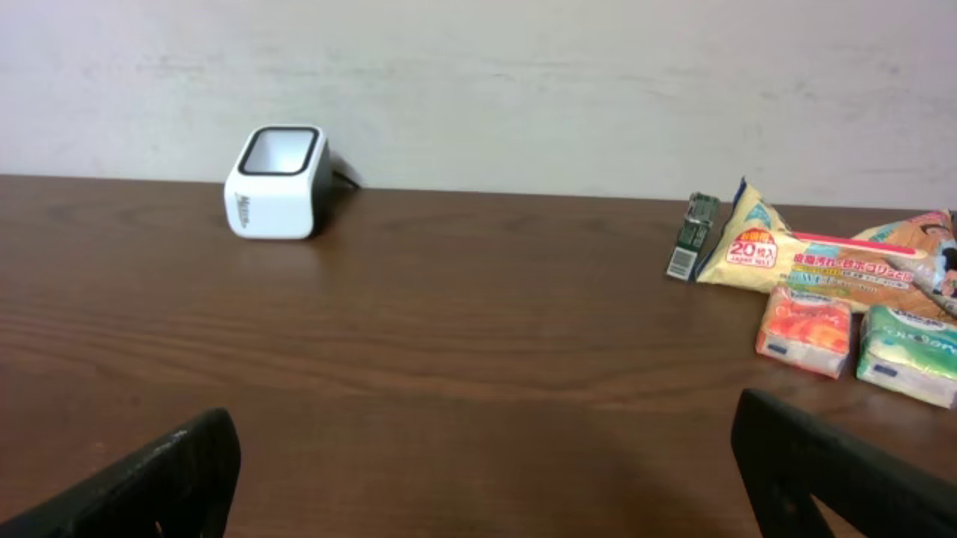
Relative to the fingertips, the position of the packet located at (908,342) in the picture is higher.
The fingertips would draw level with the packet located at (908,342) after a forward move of 21.0cm.
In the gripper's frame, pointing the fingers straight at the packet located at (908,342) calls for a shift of 29.8cm to the right and 11.4cm down.
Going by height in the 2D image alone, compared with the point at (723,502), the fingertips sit higher.
